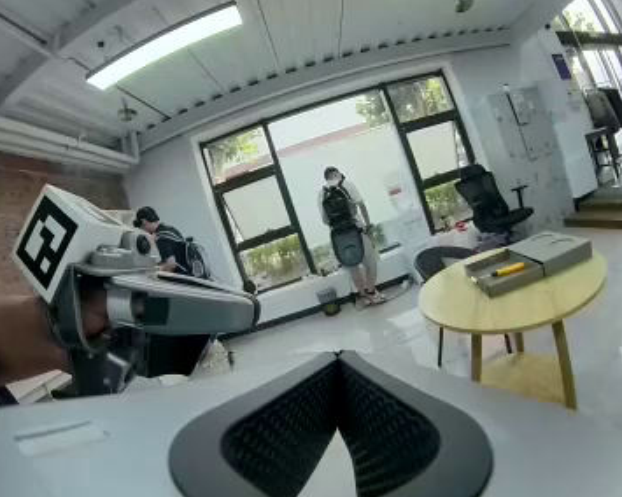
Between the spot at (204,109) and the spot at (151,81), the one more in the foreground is the spot at (151,81).
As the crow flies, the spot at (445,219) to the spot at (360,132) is 5.4 feet.
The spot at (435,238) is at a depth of 9.8 feet.
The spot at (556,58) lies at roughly 8.2 feet from the camera.
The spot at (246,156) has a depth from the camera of 11.0 feet.
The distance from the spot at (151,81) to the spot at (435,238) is 11.6 feet.
